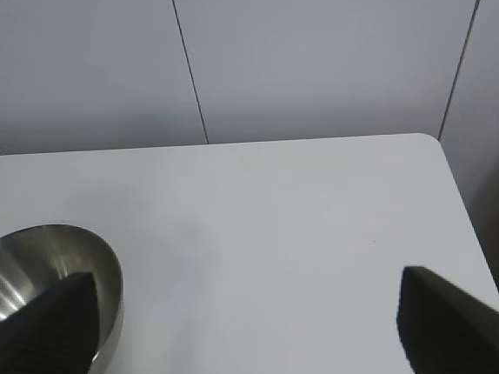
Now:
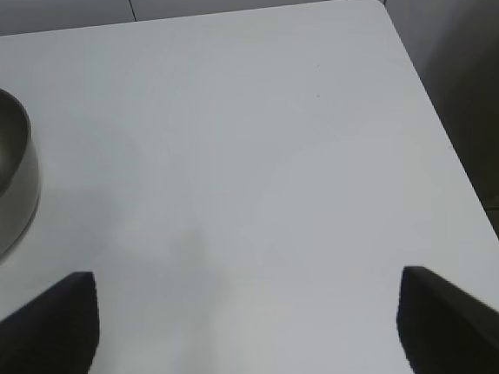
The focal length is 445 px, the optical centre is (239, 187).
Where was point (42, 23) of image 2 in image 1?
[126, 139]
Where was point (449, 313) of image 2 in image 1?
on the gripper
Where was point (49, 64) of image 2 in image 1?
[133, 186]
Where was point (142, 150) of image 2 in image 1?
[211, 285]
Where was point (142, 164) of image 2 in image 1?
[211, 302]
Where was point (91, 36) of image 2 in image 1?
[169, 158]
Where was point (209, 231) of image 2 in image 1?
out of view
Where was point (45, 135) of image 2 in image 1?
[128, 262]
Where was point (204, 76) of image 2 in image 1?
[268, 210]
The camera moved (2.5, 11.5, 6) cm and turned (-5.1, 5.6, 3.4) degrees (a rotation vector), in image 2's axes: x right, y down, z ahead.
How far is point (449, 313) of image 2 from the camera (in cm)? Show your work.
In image 1: it moves with the camera, so can't triangulate
Depth ≈ 9.6 cm
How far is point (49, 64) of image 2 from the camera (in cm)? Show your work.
In image 1: (133, 186)
Lens distortion: small
Without the rotation = (133, 186) rotated by (5.1, -5.6, -3.4) degrees = (84, 153)
Disparity in y = 153 - 64 = 89 px
Pixels from centre = 153 - 187 = -34 px
Depth = (focal length · move down - pixels from centre · move ahead) / disparity = (445 · 11.5 - (-34) · 6) / 89 = (5117.5 - (-204)) / 89 = 5321.5 / 89 = 59.8 cm
